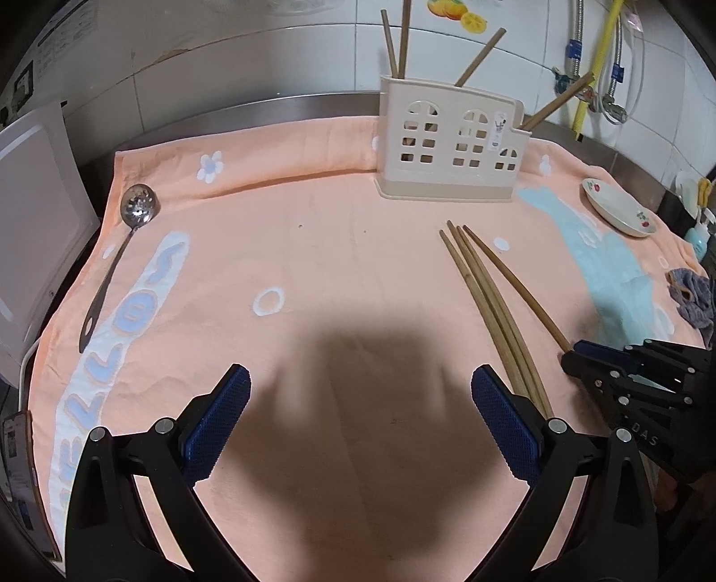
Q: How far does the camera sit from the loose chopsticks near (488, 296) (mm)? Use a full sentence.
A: Along the camera's viewing axis, the loose chopsticks near (488, 296) is 207 millimeters out.
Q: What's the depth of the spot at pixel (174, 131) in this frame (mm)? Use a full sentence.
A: The camera is separated from the spot at pixel (174, 131) by 271 millimeters.
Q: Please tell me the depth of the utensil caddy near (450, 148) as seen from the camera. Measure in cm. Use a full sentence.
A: Along the camera's viewing axis, the utensil caddy near (450, 148) is 26.8 centimeters out.
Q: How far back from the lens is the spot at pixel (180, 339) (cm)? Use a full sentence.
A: The spot at pixel (180, 339) appears at a camera distance of 17.4 centimeters.
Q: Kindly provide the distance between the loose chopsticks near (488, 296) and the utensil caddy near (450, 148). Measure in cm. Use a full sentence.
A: Going straight from the loose chopsticks near (488, 296) to the utensil caddy near (450, 148) covers 17.4 centimeters.
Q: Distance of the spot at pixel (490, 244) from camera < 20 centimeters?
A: no
